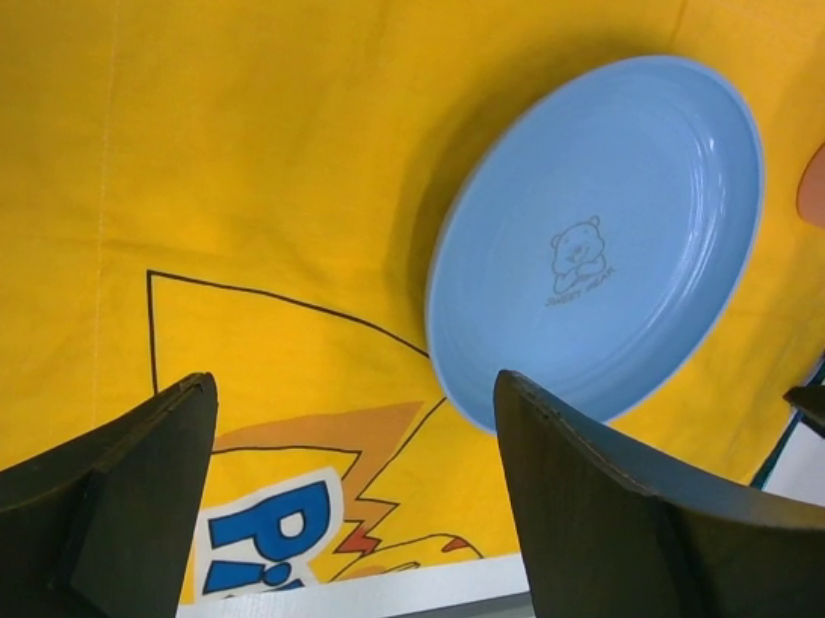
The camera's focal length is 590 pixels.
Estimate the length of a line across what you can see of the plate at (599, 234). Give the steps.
Actual span ≈ 19.6 cm
Opposite edges: (476, 424), (712, 71)
Apparent span = sqrt((712 - 476)^2 + (424 - 71)^2) = 425 px
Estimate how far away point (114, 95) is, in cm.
20.2
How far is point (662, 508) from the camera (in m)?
0.067
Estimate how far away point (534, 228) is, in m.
0.289
